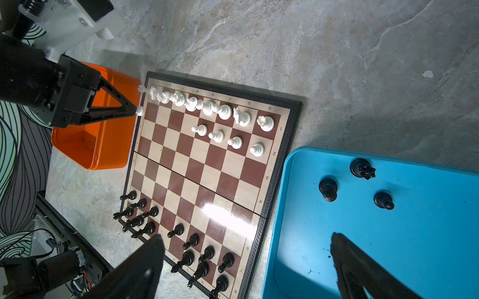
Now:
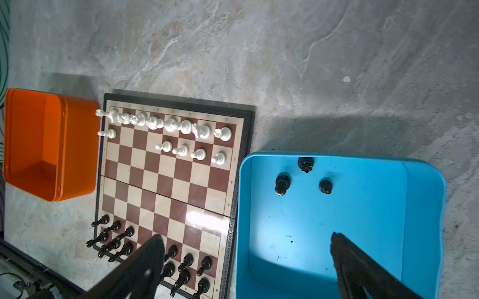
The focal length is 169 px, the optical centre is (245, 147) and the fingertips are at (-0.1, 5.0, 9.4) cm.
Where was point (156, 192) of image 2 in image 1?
[185, 176]
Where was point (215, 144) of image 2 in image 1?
[254, 134]
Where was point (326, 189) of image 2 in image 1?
[387, 203]
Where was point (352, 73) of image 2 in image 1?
[437, 67]
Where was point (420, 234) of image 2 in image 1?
out of view
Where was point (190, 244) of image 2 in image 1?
[213, 236]
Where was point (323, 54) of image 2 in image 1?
[398, 42]
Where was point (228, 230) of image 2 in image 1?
[257, 229]
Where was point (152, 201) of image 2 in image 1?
[180, 185]
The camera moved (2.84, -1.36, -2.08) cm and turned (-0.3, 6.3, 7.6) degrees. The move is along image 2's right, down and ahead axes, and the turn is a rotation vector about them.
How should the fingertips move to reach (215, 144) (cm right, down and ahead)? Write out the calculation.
In image 1: (254, 134)
Lens distortion: small
With the camera's turn undone = (254, 134) rotated by (0.3, -6.3, -7.6) degrees = (234, 133)
Shift in x = 234 − 215 = 19 px
Pixels from centre = 234 − 245 = -11 px
Depth = (focal length × move right − pixels from centre × move ahead) ÷ shift = (169 × 2.84 − (-11) × (-2.08)) ÷ 19 = (479.96 − 22.88) ÷ 19 = 457.08 ÷ 19 = 24.1 cm
Right of the camera = (x − centre x) × depth ÷ focal length = (215 − 245) × 24.1 ÷ 169 = -4.3 cm
Down from the camera = (y − centre y) × depth ÷ focal length = (144 − 147) × 24.1 ÷ 169 = -0.4 cm
Offset = (right, down, depth) − fingertips = (-4.3, -0.4, 24.1) − (-0.1, 5.0, 9.4) = (-4.2, -5.4, 14.7) cm
Between the fingers? no
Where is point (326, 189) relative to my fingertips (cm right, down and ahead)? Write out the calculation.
In image 1: (387, 203)
Lens distortion: small
With the camera's turn undone = (387, 203) rotated by (0.3, -6.3, -7.6) degrees = (363, 181)
Shift in x = 363 − 326 = 37 px
Pixels from centre = 363 − 245 = 118 px
Depth = (focal length × move right − pixels from centre × move ahead) ÷ shift = (169 × 2.84 − 118 × (-2.08)) ÷ 37 = (479.96 − (-245.44)) ÷ 37 = 725.4 ÷ 37 = 19.6 cm
Right of the camera ≈ 9.3 cm
Down from the camera ≈ 4.6 cm
Offset = (right, down, depth) − fingertips = (9.3, 4.6, 19.6) − (-0.1, 5.0, 9.4) = (9.4, -0.4, 10.2) cm
Between the fingers? no
